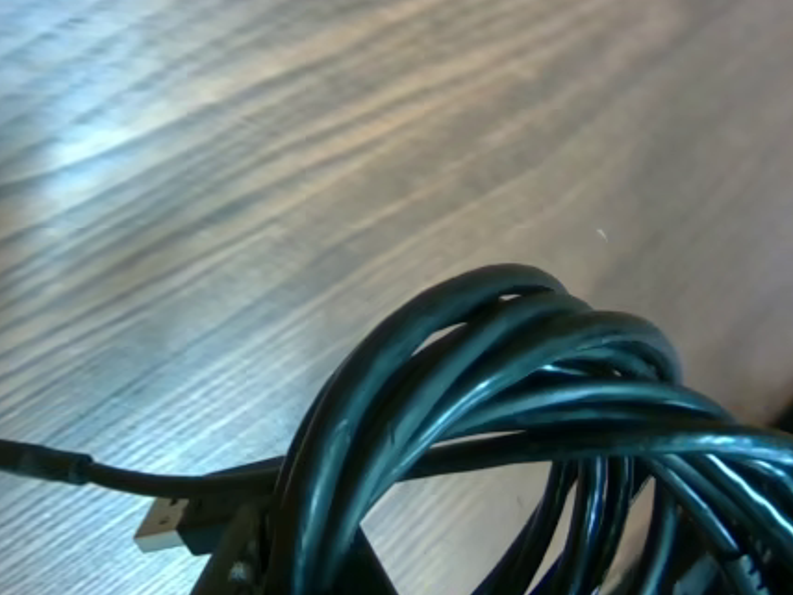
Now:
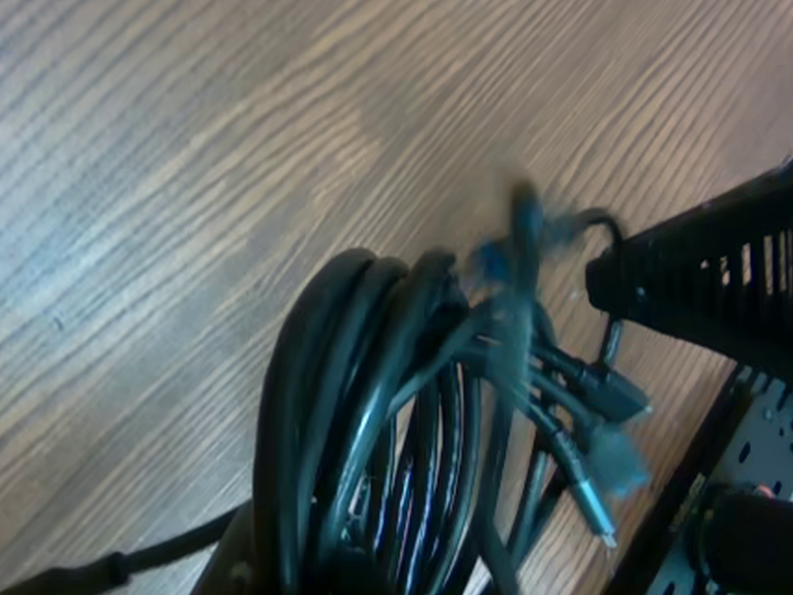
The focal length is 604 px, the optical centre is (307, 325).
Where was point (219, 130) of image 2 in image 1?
out of view
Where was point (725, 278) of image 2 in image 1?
moved
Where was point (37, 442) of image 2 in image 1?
[271, 223]
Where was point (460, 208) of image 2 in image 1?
[714, 125]
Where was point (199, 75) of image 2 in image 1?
out of view
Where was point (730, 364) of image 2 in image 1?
out of view
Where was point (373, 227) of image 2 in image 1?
[644, 109]
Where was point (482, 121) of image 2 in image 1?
[770, 35]
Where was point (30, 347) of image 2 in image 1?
[299, 100]
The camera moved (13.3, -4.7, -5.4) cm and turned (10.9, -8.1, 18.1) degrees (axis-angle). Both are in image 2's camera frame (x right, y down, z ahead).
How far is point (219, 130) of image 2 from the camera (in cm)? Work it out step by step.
Same point in image 1: out of view, so can't triangulate
Estimated depth ≈ 30.7 cm
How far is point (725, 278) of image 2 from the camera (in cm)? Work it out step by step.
Same point in image 1: it moved, so can't triangulate
Estimated depth ≈ 15.5 cm
